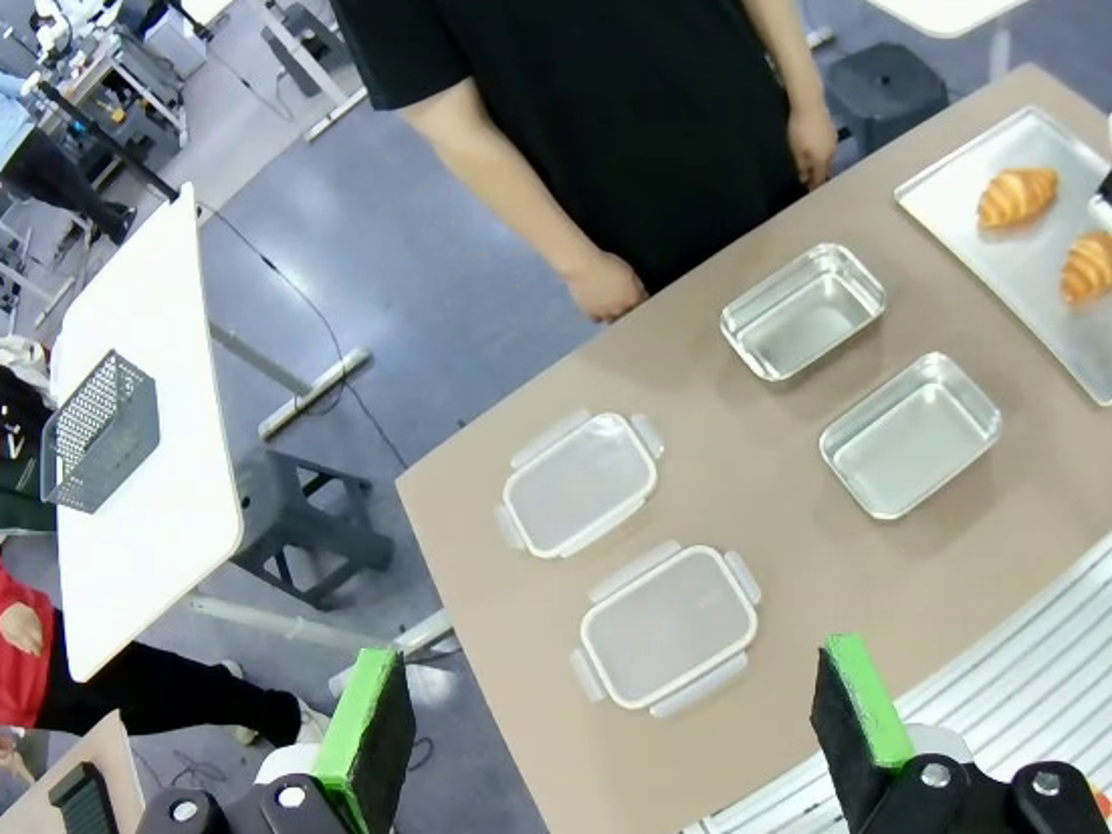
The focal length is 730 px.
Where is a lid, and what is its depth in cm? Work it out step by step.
Position in the image: (677, 616)
Opposite edges: (593, 667), (746, 569)
Span in the image = sqrt((746 - 593)**2 + (667 - 569)**2) = 182 px
Physical span ~ 20.8 cm
Distance from the camera = focal length * physical span / span in the image = 730 * 20.8 / 182 = 83.4 cm
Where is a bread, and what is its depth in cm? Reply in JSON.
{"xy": [1016, 194], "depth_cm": 80.7}
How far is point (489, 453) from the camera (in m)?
0.974
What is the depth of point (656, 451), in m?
0.890
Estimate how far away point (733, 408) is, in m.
0.879
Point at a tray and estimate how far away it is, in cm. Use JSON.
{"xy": [927, 425], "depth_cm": 79.1}
